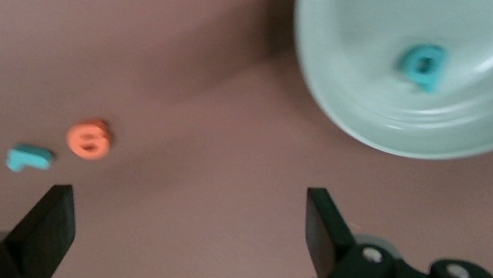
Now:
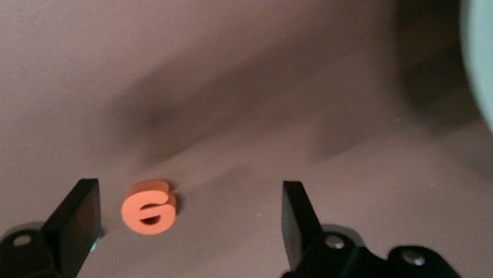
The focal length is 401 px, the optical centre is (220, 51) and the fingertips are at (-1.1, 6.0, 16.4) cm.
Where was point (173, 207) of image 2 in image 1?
[108, 141]
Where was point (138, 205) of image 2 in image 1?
[81, 136]
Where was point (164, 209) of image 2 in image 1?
[101, 141]
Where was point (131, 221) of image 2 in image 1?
[74, 147]
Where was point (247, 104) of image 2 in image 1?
[164, 71]
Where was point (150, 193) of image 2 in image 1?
[90, 128]
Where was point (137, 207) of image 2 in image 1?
[80, 137]
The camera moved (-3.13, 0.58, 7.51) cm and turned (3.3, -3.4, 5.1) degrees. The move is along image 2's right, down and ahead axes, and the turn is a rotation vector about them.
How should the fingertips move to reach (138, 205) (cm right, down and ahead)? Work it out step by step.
Match in image 1: (81, 136)
Lens distortion: small
With the camera's turn undone = (81, 136) rotated by (-3.3, 3.4, -5.1) degrees = (114, 170)
Parallax in y = 170 − 205 = -35 px
Pixels from centre = 170 − 51 = 119 px
Depth = (focal length × move down − pixels from centre × move ahead) ÷ parallax = (401 × 0.58 − 119 × 7.51) ÷ (-35) = (232.58 − 893.69) ÷ (-35) = -661.11 ÷ (-35) = 18.9 cm
Right of the camera = (x − centre x) × depth ÷ focal length = (138 − 220) × 18.9 ÷ 401 = -3.9 cm
Down from the camera = (y − centre y) × depth ÷ focal length = (205 − 51) × 18.9 ÷ 401 = 7.3 cm
From the fingertips = (right, down, depth) − fingertips = (-3.9, 7.3, 18.9) − (-1.1, 6.0, 16.4) = (-2.8, 1.3, 2.5) cm
Between the fingers? no
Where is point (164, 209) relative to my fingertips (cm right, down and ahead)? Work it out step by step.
Match in image 1: (101, 141)
Lens distortion: small
With the camera's turn undone = (101, 141) rotated by (-3.3, 3.4, -5.1) degrees = (134, 173)
Parallax in y = 173 − 209 = -36 px
Pixels from centre = 173 − 51 = 122 px
Depth = (focal length × move down − pixels from centre × move ahead) ÷ parallax = (401 × 0.58 − 122 × 7.51) ÷ (-36) = (232.58 − 916.22) ÷ (-36) = -683.64 ÷ (-36) = 19.0 cm
Right of the camera = (x − centre x) × depth ÷ focal length = (164 − 220) × 19.0 ÷ 401 = -2.7 cm
Down from the camera = (y − centre y) × depth ÷ focal length = (209 − 51) × 19.0 ÷ 401 = 7.5 cm
From the fingertips = (right, down, depth) − fingertips = (-2.7, 7.5, 19.0) − (-1.1, 6.0, 16.4) = (-1.6, 1.5, 2.6) cm
Between the fingers? no
